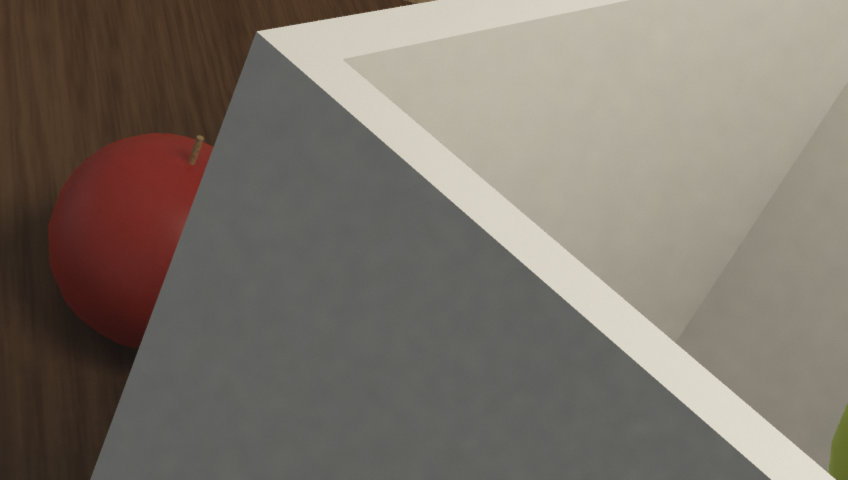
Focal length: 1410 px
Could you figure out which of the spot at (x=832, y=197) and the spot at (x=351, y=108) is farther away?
The spot at (x=832, y=197)
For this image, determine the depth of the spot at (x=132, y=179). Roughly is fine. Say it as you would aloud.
Forty-five centimetres
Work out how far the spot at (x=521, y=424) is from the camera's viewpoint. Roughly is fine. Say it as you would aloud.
Twenty-one centimetres
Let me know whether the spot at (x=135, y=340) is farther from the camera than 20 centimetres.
Yep
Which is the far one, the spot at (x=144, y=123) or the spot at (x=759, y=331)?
The spot at (x=144, y=123)
